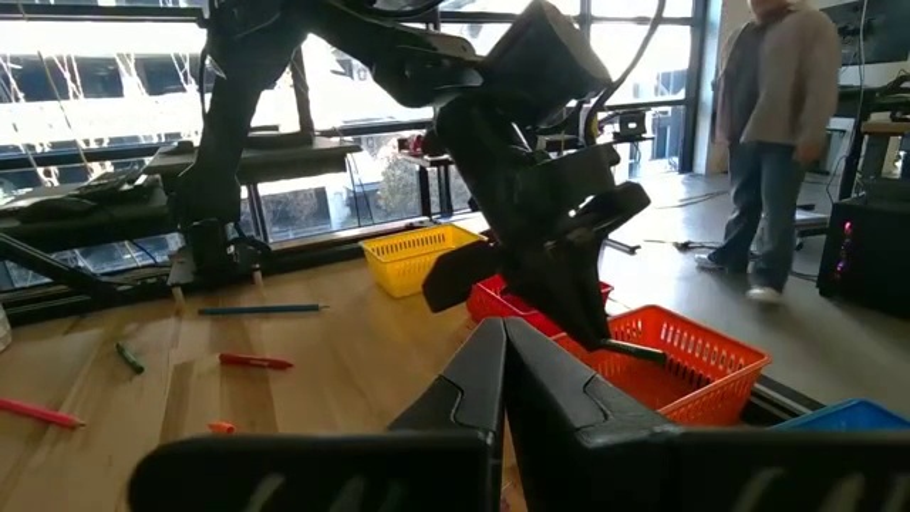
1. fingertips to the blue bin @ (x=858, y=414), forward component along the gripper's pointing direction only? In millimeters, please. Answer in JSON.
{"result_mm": 153}
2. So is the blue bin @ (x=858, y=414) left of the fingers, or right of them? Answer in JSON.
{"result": "right"}
